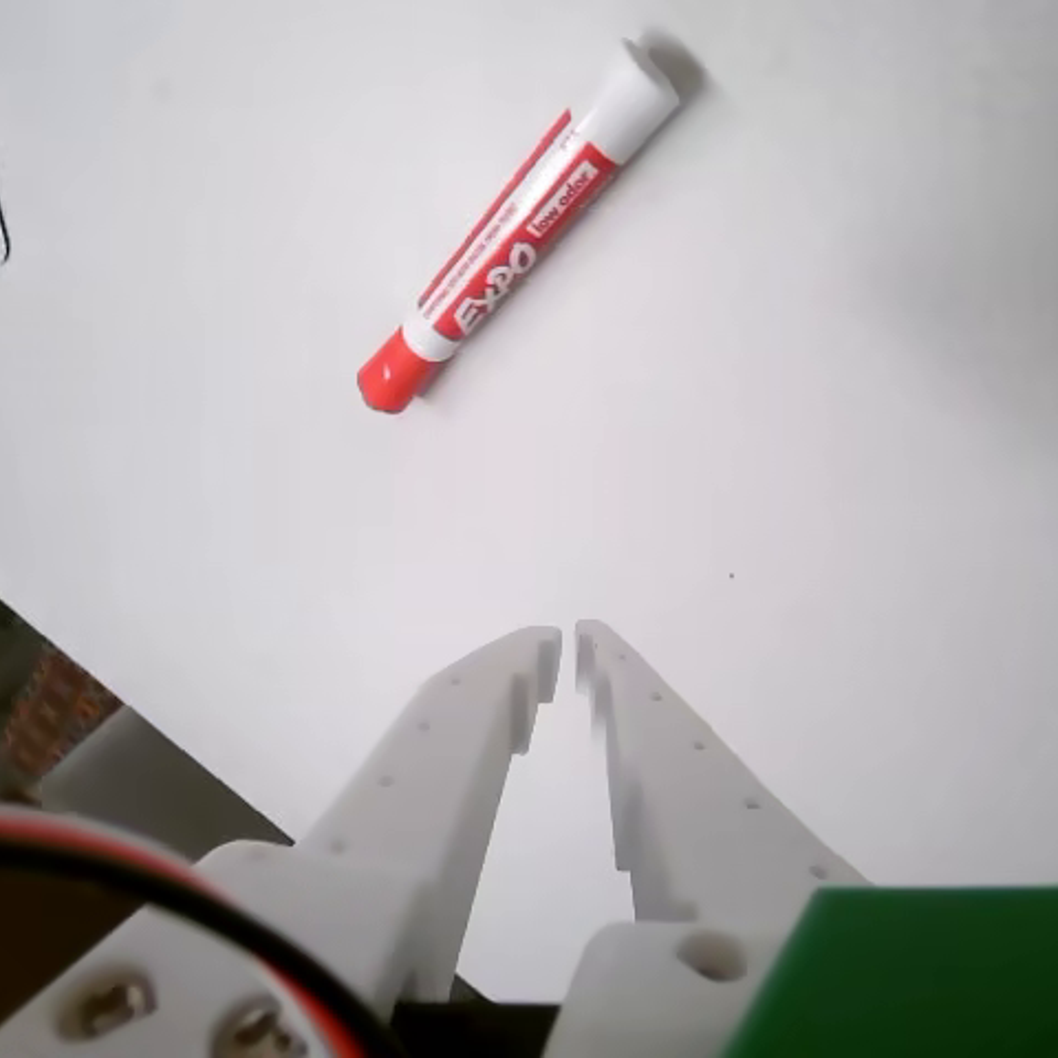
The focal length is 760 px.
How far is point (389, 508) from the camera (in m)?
0.248
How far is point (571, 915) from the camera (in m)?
0.371
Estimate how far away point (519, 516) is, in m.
0.233
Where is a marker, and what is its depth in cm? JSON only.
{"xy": [576, 159], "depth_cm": 15.9}
